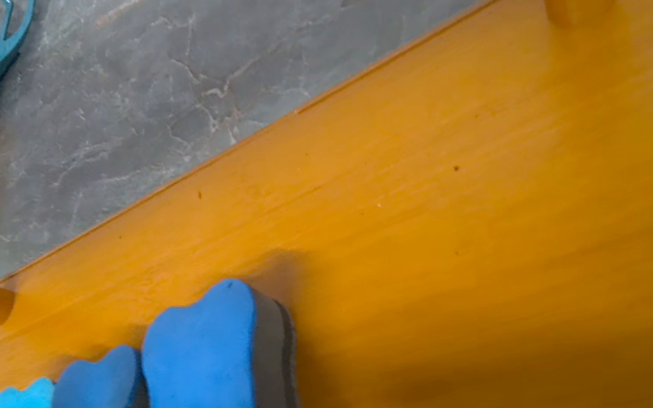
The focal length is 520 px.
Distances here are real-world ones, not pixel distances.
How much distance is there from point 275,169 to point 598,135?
3.48 inches

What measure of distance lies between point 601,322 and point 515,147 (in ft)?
0.143

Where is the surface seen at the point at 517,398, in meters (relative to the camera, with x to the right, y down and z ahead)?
(0.039, 0.038, 0.114)

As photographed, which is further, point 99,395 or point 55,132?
point 55,132

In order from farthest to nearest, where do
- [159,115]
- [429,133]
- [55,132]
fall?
[55,132] > [159,115] > [429,133]

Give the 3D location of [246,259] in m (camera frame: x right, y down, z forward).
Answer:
(-0.026, 0.016, 0.163)

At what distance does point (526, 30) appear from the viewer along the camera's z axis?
0.151m

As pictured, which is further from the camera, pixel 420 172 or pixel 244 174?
pixel 244 174

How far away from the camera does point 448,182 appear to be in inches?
5.60

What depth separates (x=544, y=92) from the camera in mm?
141

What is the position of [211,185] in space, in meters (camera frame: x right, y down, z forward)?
(-0.041, -0.006, 0.181)

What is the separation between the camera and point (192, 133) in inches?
8.29

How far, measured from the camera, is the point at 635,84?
132mm

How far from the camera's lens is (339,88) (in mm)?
173

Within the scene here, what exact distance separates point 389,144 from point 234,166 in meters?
0.054

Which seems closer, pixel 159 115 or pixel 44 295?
pixel 44 295

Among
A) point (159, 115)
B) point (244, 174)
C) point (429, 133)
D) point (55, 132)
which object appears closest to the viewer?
point (429, 133)

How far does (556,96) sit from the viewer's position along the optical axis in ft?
0.455

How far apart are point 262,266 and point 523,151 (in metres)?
0.076

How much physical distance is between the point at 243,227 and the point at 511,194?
79mm

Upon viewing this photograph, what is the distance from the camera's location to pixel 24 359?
0.193m

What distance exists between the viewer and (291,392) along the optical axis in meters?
0.124

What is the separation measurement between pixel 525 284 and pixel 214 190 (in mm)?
102
